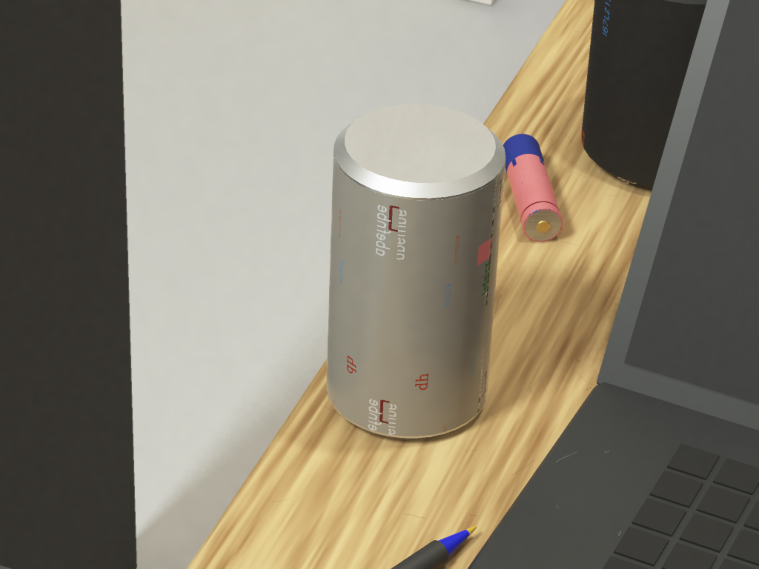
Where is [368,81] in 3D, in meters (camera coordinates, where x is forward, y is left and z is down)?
(2.406, 0.011, -0.205)

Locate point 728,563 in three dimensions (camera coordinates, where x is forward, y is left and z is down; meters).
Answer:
(0.881, -0.129, 0.103)

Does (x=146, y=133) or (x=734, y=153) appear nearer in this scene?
(x=734, y=153)

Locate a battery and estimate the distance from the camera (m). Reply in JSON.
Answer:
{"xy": [531, 188], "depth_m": 1.080}

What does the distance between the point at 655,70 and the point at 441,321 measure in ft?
0.707

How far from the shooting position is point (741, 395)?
3.120 ft

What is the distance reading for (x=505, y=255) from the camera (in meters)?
1.066

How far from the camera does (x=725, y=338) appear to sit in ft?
3.130

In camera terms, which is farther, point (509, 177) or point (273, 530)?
point (509, 177)

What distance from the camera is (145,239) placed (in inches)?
84.90

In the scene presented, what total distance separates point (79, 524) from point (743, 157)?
0.821m

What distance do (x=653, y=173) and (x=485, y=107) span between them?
1277 mm

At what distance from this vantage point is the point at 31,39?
55.38 inches

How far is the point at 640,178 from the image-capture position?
1107 millimetres

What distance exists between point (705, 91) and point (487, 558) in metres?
0.217

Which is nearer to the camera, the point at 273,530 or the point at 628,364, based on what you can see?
the point at 273,530

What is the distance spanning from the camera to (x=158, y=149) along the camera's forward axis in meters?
2.285

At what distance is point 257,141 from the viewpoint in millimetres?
2304
